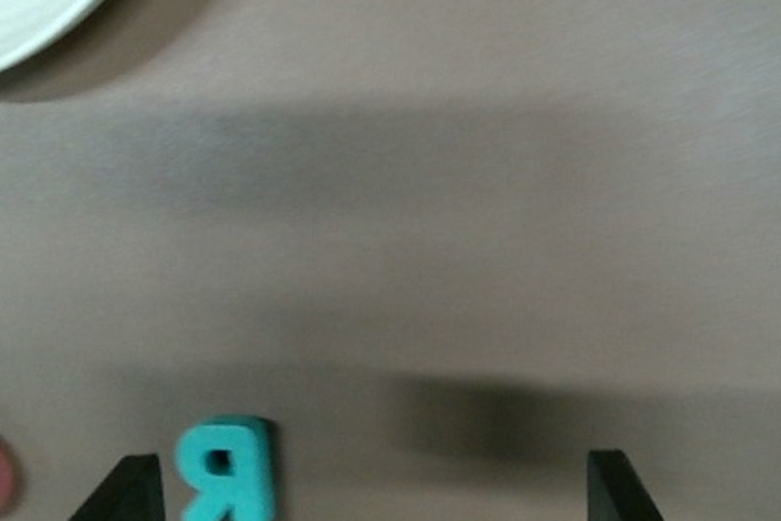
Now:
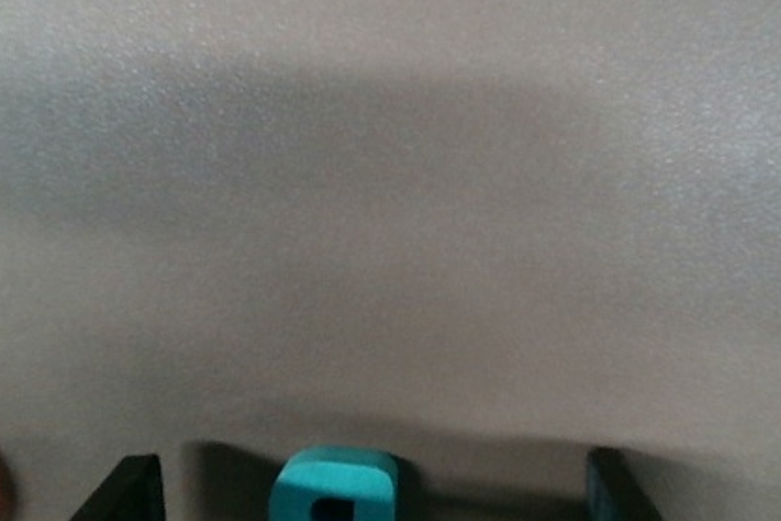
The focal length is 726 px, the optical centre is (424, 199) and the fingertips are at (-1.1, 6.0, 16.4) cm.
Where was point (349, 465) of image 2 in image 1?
[225, 426]
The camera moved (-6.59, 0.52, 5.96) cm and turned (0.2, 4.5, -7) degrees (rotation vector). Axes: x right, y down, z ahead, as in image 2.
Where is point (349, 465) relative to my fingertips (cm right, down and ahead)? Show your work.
In image 1: (225, 426)
Lens distortion: small
Corrected for the turn = (225, 426) rotated by (-0.2, -4.5, 7) degrees = (135, 405)
Parallax in x = 135 - 349 = -214 px
Pixels from centre = 135 - 424 = -289 px
Depth = (focal length * move right - pixels from centre * move ahead) / parallax = (726 * (-6.59) - (-289) * 5.96) / (-214) = (-4784.34 - (-1722.44)) / (-214) = -3061.9 / (-214) = 14.3 cm
Right of the camera = (x - centre x) * depth / focal length = (349 - 424) * 14.3 / 726 = -1.5 cm
Down from the camera = (y - centre y) * depth / focal length = (465 - 199) * 14.3 / 726 = 5.2 cm
From the fingertips = (right, down, depth) - fingertips = (-1.5, 5.2, 14.3) - (-1.1, 6.0, 16.4) = (-0.4, -0.8, -2.1) cm
Between the fingers? yes
